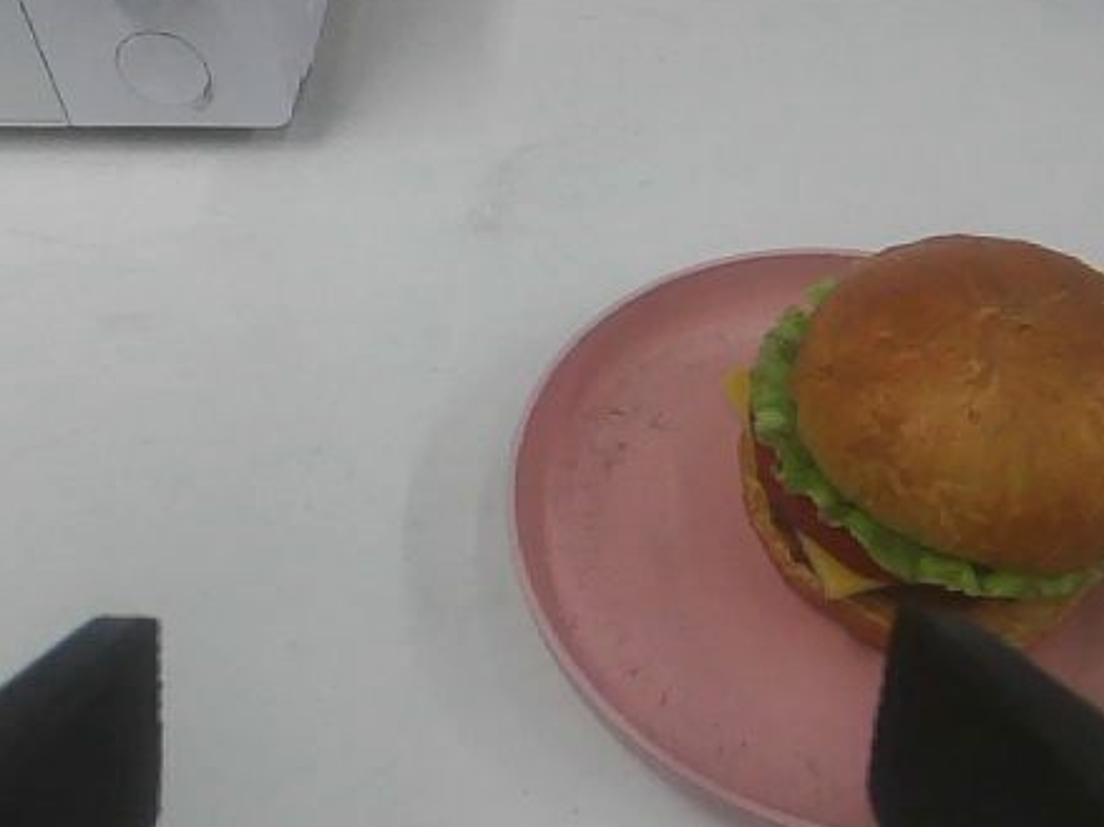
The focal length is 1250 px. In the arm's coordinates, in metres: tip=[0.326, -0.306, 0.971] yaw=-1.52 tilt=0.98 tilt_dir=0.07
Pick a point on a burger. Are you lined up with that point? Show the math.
Burger: pixel (964, 433)
Where the gripper would land if it went straight down: below the image
Gap right in the image: about 0.109 m
Gap up in the image: about 0.124 m
Image right, in the arm's axes = (cos(yaw), sin(yaw)) = (cos(-1.52), sin(-1.52)) = (0.051, -0.999)
Image up, in the arm's axes = (-sin(yaw), cos(yaw)) = (0.999, 0.051)
Move = gap right * image right + gap up * image up = 0.109 * (0.051, -0.999) + 0.124 * (0.999, 0.051) = (0.129, -0.103) m
Goal = tip + move = (0.326, -0.306) + (0.129, -0.103) = (0.455, -0.409) m
Length of the move = sqrt(0.129^2 + (-0.103)^2) = 0.165 m
Lined up (within 0.02 m)? 0.165 >= 0.02, so no
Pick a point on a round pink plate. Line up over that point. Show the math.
Round pink plate: pixel (645, 551)
Where the gripper would land if it went straight down: below the image
Gap right in the image: about 0.037 m
Gap up in the image: about 0.138 m
Image right, in the arm's axes = (cos(yaw), sin(yaw)) = (cos(-1.52), sin(-1.52)) = (0.051, -0.999)
Image up, in the arm's axes = (-sin(yaw), cos(yaw)) = (0.999, 0.051)
Move = gap right * image right + gap up * image up = 0.037 * (0.051, -0.999) + 0.138 * (0.999, 0.051) = (0.140, -0.030) m
Goal = tip + move = (0.326, -0.306) + (0.140, -0.030) = (0.466, -0.336) m
Length of the move = sqrt(0.140^2 + (-0.030)^2) = 0.143 m
Lined up already (within 0.02 m)? 0.143 >= 0.02, so no
